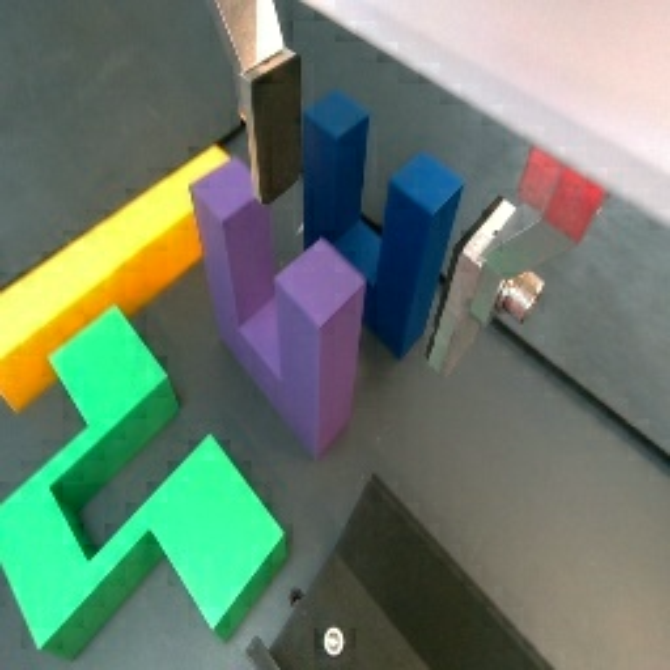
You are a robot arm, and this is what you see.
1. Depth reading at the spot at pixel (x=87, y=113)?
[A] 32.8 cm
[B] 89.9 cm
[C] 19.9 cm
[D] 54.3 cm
A
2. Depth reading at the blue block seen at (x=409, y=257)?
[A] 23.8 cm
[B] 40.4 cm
A
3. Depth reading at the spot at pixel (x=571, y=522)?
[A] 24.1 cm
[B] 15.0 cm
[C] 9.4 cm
A
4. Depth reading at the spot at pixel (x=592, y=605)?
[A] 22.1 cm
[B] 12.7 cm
A
